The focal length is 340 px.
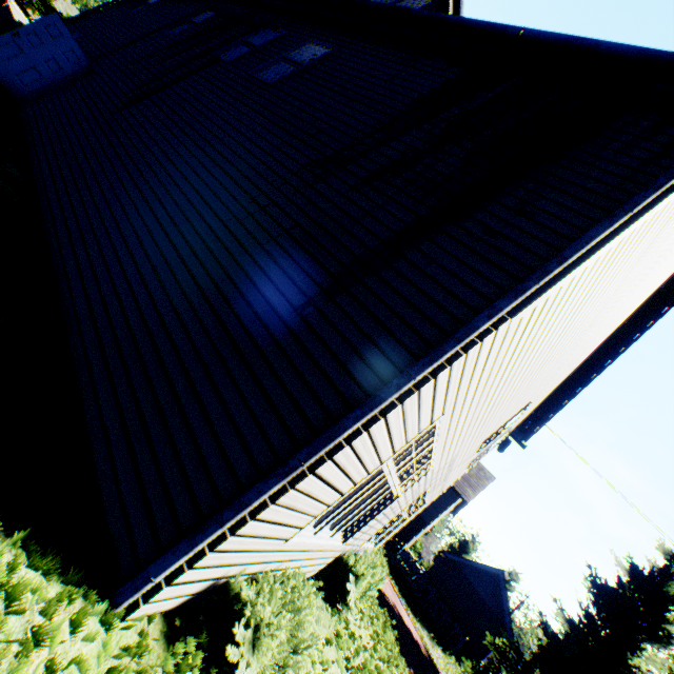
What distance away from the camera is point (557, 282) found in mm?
2828

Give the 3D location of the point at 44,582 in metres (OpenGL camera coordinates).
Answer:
(-1.66, -1.39, -1.91)

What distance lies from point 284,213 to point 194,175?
1987 millimetres

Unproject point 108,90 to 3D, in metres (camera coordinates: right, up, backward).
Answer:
(-5.42, 5.87, -8.01)

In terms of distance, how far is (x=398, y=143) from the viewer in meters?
4.40

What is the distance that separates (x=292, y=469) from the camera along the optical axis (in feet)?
7.70

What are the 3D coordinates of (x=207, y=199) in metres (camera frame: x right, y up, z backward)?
(-1.77, 1.88, -4.62)

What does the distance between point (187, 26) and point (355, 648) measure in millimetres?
15892

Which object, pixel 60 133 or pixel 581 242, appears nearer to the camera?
pixel 581 242

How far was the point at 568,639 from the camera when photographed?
16922mm

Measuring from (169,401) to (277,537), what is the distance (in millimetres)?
1556

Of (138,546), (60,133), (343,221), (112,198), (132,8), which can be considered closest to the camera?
(138,546)

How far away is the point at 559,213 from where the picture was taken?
324 cm

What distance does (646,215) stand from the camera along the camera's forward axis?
3.04 meters

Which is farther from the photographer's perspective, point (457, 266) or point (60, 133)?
point (60, 133)

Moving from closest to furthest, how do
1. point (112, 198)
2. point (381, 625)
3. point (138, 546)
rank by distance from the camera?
point (138, 546) → point (112, 198) → point (381, 625)

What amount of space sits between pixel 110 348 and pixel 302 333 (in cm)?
209

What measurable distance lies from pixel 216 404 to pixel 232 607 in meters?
1.71

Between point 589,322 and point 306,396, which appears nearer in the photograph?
point 306,396

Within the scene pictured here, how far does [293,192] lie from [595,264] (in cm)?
342

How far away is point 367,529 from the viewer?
624 centimetres

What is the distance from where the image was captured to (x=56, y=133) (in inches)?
283

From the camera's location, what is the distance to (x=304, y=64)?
20.7 ft
